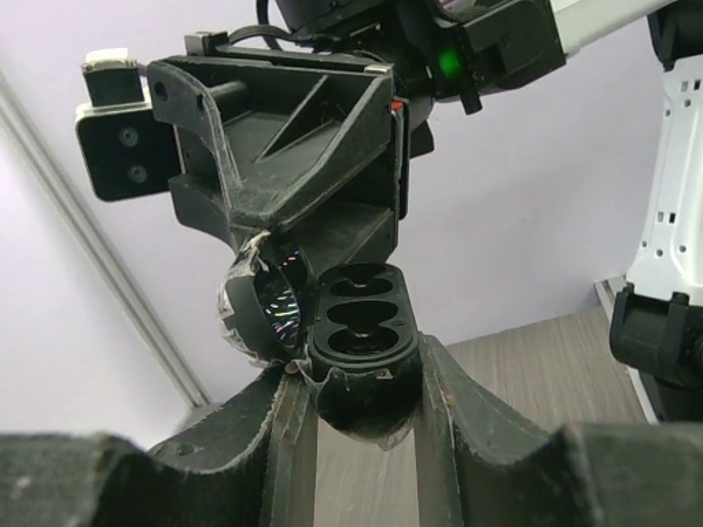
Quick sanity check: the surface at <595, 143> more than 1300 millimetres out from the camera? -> no
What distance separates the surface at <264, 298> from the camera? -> It's roughly 123 millimetres from the lens.
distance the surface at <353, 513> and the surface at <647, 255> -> It's about 395 millimetres.
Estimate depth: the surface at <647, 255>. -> Around 430 millimetres.
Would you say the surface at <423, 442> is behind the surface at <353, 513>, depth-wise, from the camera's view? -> no
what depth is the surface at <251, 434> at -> Approximately 78 millimetres.
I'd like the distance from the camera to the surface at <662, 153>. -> The surface at <662, 153> sits about 426 millimetres away.
